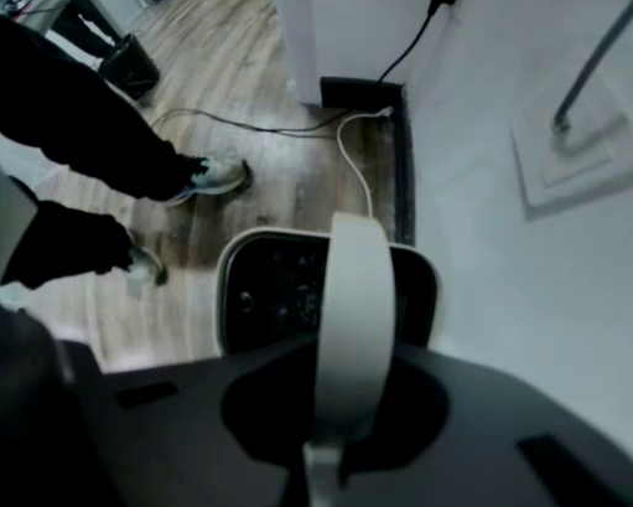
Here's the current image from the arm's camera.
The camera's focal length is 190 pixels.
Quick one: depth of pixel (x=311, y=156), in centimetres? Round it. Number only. 42
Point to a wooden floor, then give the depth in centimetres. (x=300, y=197), 42 cm
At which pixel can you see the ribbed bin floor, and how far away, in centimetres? Not found
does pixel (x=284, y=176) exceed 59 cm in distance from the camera Nope
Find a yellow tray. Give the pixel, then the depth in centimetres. Not in this picture
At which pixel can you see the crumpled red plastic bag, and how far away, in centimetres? Not in this picture
